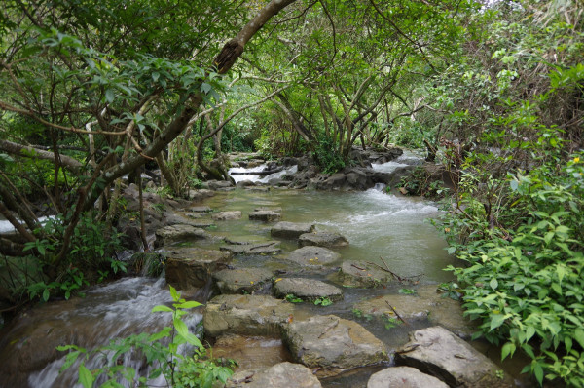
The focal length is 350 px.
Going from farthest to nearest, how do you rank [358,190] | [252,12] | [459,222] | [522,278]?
[358,190]
[252,12]
[459,222]
[522,278]

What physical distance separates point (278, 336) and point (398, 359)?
103 cm

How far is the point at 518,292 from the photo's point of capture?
2691 mm

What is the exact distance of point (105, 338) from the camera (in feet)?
10.8

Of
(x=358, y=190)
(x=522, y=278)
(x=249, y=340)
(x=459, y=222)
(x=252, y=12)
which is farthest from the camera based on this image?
(x=358, y=190)

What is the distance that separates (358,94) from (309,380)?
36.6 feet

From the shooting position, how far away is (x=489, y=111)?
15.4ft

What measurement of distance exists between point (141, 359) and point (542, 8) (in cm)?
654

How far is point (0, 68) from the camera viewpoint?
2.32 metres

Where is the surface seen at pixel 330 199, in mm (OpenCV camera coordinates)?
(1195, 166, 11008)

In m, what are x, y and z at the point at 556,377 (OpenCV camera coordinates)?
(1.69, 1.17, 2.26)

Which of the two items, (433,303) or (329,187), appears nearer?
(433,303)

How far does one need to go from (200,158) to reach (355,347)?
10707 mm

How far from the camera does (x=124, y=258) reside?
194 inches

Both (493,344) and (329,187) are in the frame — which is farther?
(329,187)

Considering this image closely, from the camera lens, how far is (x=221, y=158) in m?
14.3

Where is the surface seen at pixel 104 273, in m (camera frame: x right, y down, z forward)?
(-2.21, 0.94, 4.18)

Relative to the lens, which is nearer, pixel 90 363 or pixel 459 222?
pixel 90 363

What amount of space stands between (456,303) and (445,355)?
3.36ft

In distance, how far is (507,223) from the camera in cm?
370

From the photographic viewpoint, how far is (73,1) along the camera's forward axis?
9.61 ft

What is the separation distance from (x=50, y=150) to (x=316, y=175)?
10.1m

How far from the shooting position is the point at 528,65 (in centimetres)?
474
